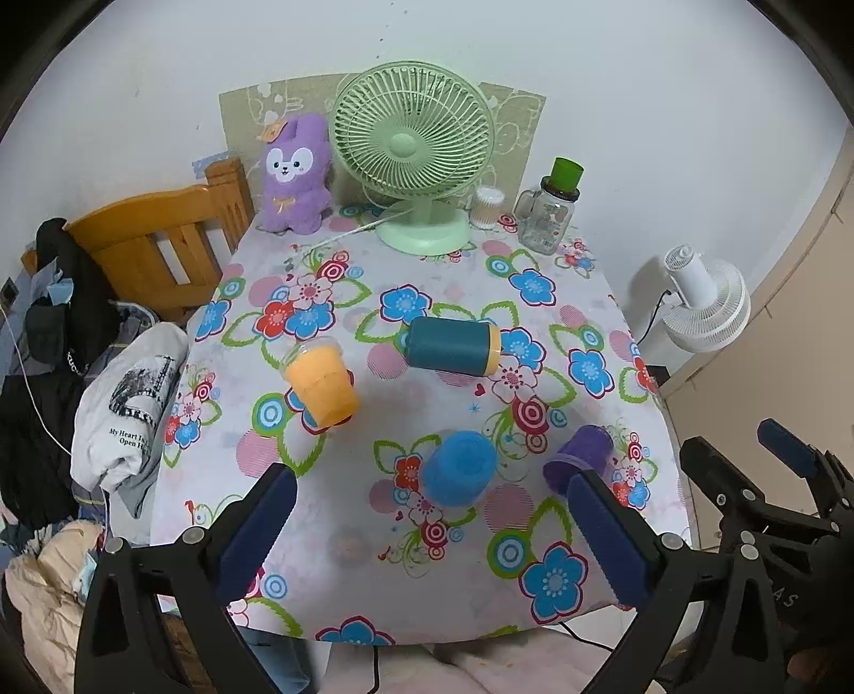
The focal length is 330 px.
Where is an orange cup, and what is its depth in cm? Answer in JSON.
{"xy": [315, 372], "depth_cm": 33.1}
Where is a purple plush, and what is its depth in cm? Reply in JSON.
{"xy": [298, 157], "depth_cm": 44.1}
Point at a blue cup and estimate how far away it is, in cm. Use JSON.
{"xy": [458, 471], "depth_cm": 27.5}
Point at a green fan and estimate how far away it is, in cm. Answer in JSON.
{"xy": [410, 128], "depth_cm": 31.1}
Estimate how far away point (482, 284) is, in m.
0.514
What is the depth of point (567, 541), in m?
0.318
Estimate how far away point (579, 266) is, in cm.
58.0
